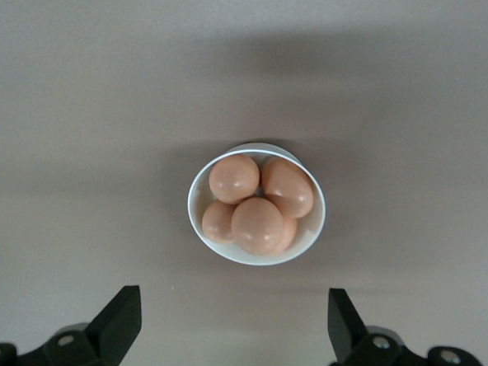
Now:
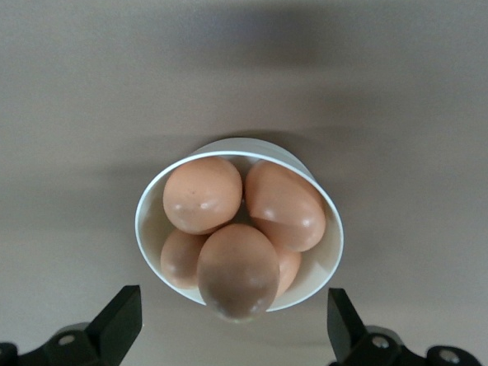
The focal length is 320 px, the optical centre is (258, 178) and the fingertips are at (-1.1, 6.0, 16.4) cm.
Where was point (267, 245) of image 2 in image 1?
[276, 210]
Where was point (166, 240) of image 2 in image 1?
[206, 210]
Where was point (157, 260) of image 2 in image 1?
[199, 223]
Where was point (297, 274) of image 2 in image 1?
[294, 237]
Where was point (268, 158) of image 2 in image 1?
[277, 154]
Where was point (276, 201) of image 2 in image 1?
[282, 183]
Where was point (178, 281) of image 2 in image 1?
[214, 236]
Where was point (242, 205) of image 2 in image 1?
[259, 186]
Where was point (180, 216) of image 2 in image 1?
[222, 190]
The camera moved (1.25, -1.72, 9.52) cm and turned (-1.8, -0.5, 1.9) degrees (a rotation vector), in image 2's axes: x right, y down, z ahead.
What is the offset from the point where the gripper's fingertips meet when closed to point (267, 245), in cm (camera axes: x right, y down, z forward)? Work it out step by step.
In image 1: (276, 210)
Lens distortion: small
Corrected for the turn = (276, 210) rotated by (1.8, 0.5, -1.9) degrees = (280, 199)
Parallax in y = 199 - 245 = -46 px
Pixels from centre = 199 - 178 = 21 px
Depth = (focal length · move down - pixels from centre · move ahead) / parallax = (320 · (-1.72) - 21 · 9.52) / (-46) = (-550.4 - 199.92) / (-46) = -750.32 / (-46) = 16.3 cm
Right of the camera = (x - centre x) · depth / focal length = (267 - 258) · 16.3 / 320 = 0.5 cm
Down from the camera = (y - centre y) · depth / focal length = (245 - 178) · 16.3 / 320 = 3.4 cm
From the fingertips = (right, down, depth) - fingertips = (0.5, 3.4, 16.3) - (-1.1, 6.0, 16.4) = (1.6, -2.6, -0.1) cm
If I closed now, would that point be between the fingertips? no
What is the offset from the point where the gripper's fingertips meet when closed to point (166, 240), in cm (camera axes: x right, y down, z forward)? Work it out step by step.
In image 1: (206, 210)
Lens distortion: small
Corrected for the turn = (206, 210) rotated by (1.8, 0.5, -1.9) degrees = (210, 201)
Parallax in x = 210 - 166 = 44 px
Pixels from centre = 210 - 258 = -48 px
Depth = (focal length · move right - pixels from centre · move ahead) / parallax = (320 · 1.25 - (-48) · 9.52) / 44 = (400 - (-456.96)) / 44 = 856.96 / 44 = 19.5 cm
Right of the camera = (x - centre x) · depth / focal length = (166 - 258) · 19.5 / 320 = -5.6 cm
Down from the camera = (y - centre y) · depth / focal length = (240 - 178) · 19.5 / 320 = 3.8 cm
From the fingertips = (right, down, depth) - fingertips = (-5.6, 3.8, 19.5) - (-1.1, 6.0, 16.4) = (-4.5, -2.2, 3.1) cm
If I closed now, would that point be between the fingertips? no
